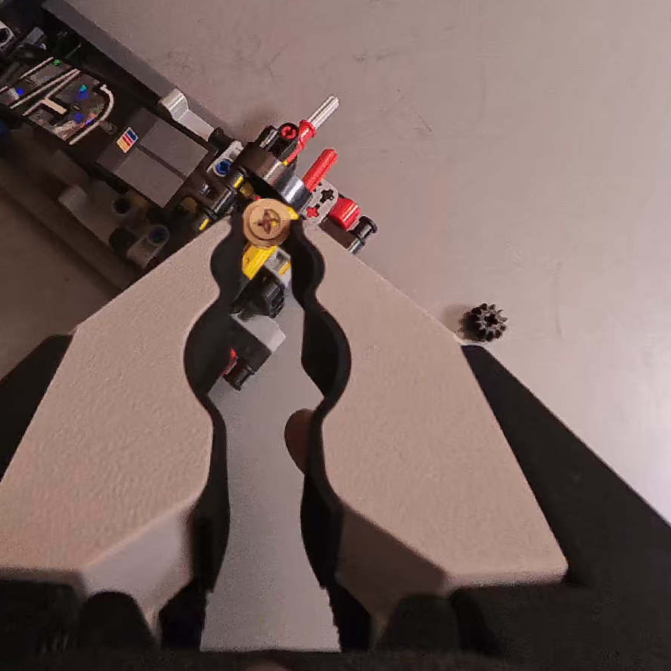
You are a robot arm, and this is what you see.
Input: Could you work out the distance between the tan gear at [266, 221] and the chassis at [97, 129]?
Output: 6.1 cm
Input: Need the closer of the tan gear at [266, 221] and the point at [191, 608] to the camera.
Output: the tan gear at [266, 221]
Input: Find the depth of the point at [480, 597].
Output: 6.7 cm
